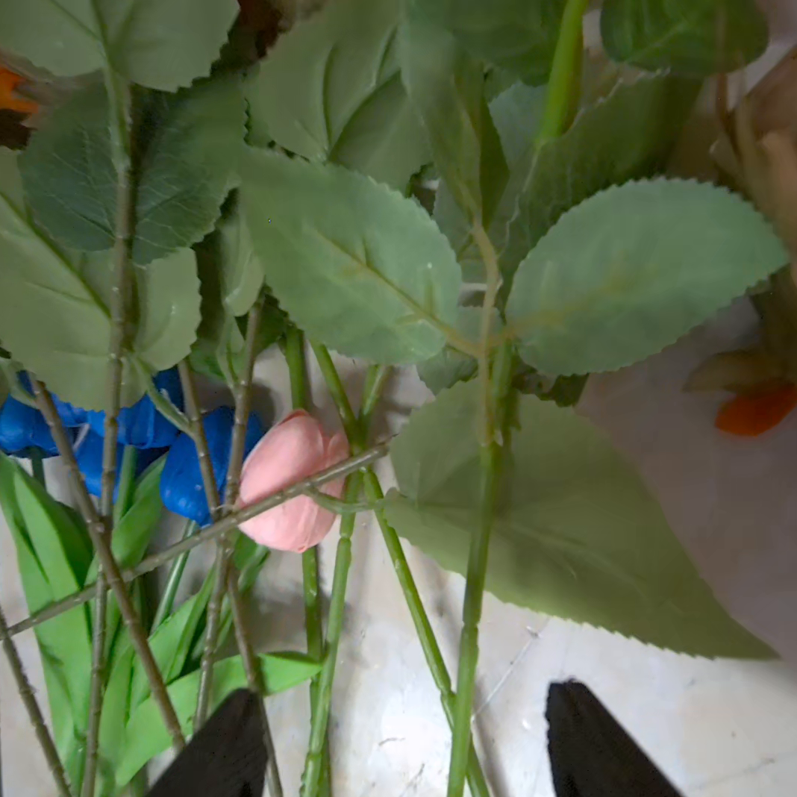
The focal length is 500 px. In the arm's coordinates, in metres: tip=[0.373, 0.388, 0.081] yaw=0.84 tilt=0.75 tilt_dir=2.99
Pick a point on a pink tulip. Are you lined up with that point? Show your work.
Pink tulip: at (285, 450)
Going straight down, the gripper lands at: (504, 646)
Error right in the image ≈ -0.059 m
Error up in the image ≈ 0.056 m
Image right, in the arm's axes = (cos(yaw), sin(yaw)) = (cos(0.84), sin(0.84)) = (0.667, 0.745)
Image up, in the arm's axes = (-sin(yaw), cos(yaw)) = (-0.745, 0.667)
Move = error right * image right + error up * image up = -0.059 * (0.667, 0.745) + 0.056 * (-0.745, 0.667) = (-0.081, -0.007) m
New position = tip + move = (0.373, 0.388) + (-0.081, -0.007) = (0.292, 0.381) m
Length of the move = sqrt((-0.081)^2 + (-0.007)^2) = 0.081 m
Lined up (within 0.02 m)? 0.081 >= 0.02, so no
